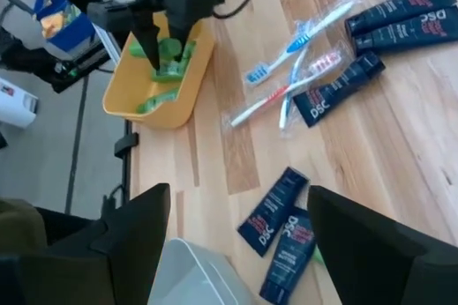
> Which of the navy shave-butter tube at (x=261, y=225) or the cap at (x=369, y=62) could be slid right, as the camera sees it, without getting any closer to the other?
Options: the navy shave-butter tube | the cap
the cap
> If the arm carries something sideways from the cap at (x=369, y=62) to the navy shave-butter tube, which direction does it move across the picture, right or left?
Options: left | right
left
